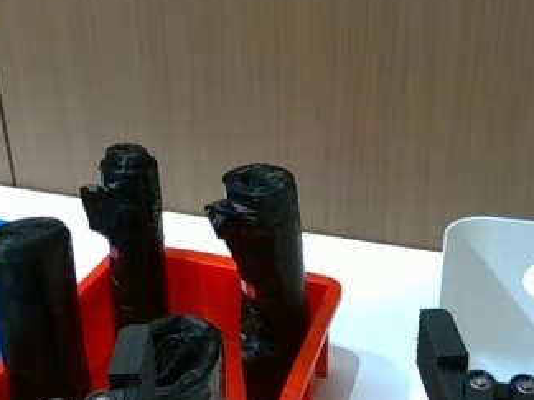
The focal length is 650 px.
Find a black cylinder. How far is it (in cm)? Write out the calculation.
Position in the image: (30, 272)
Edges: (2, 357), (82, 345)
Size in pixels = √((82 − 2)² + (357 − 345)²) = 81 px
True size ≈ 4.1 cm
Distance = focal length × true size / size in pixels = 650 × 4.1 / 81 = 32.9 cm
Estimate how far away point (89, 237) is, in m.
0.655
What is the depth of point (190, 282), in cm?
48.9
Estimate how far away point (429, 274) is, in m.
0.592
